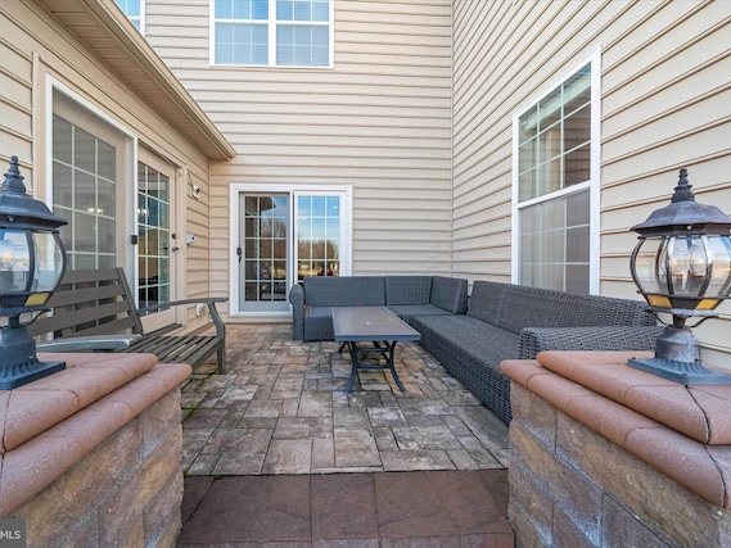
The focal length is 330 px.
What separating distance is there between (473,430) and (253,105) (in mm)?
4733

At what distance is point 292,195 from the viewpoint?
15.4 ft

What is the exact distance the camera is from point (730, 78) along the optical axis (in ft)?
5.25

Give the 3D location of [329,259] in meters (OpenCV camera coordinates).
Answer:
(-0.54, -0.21, 4.84)

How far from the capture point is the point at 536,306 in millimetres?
2667

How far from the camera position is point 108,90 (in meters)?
2.49

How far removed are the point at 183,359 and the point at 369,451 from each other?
1228 mm

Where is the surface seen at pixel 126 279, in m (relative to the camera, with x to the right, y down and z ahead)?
(-2.00, 0.04, 2.66)

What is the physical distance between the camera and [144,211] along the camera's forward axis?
3133 millimetres

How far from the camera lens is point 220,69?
452 centimetres

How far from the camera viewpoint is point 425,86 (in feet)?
15.9

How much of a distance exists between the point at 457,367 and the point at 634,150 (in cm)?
180

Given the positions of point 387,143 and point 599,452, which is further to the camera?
point 387,143

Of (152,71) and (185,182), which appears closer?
(152,71)

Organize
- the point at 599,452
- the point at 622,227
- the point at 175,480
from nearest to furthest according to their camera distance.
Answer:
the point at 599,452 < the point at 175,480 < the point at 622,227

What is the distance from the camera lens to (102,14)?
6.41ft

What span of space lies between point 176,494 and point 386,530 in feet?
2.48

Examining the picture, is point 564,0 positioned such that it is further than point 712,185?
Yes

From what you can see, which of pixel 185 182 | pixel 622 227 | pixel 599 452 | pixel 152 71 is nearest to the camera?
pixel 599 452

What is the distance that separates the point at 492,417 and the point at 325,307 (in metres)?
2.67

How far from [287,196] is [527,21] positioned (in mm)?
3319

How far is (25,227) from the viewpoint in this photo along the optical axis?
0.81 meters

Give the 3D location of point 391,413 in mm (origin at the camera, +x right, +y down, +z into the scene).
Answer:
(157, 894, 2135)
